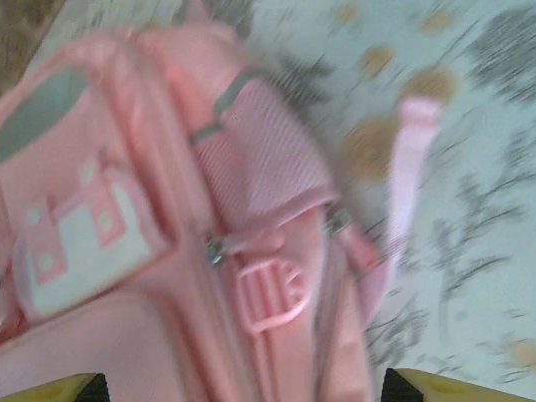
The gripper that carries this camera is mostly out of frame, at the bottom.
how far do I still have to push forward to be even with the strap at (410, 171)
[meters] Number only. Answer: 0.134
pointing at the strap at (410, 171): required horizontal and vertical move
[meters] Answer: 0.091 to the right / 0.017 up
